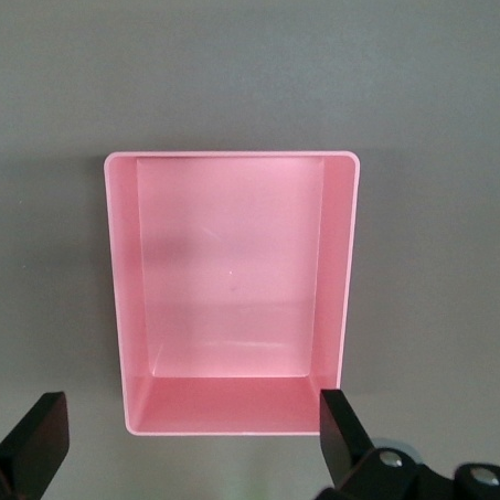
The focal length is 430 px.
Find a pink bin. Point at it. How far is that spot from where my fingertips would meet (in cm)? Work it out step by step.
Where the fingertips would meet: at (194, 397), depth ≈ 16.4 cm
Pink bin: at (233, 241), depth ≈ 52.5 cm
Forward = object depth - fingertip depth = 52.5 - 16.4 = 36.1 cm
Right of the fingertips ≈ 2.5 cm
Down from the fingertips ≈ -6.1 cm
Distance = √(forward² + right² + down²) = √(36.1² + 2.5² + (-6.1)²) = 36.7 cm
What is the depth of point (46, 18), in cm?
45.5
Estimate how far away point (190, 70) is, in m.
0.469
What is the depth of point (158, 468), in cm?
62.6
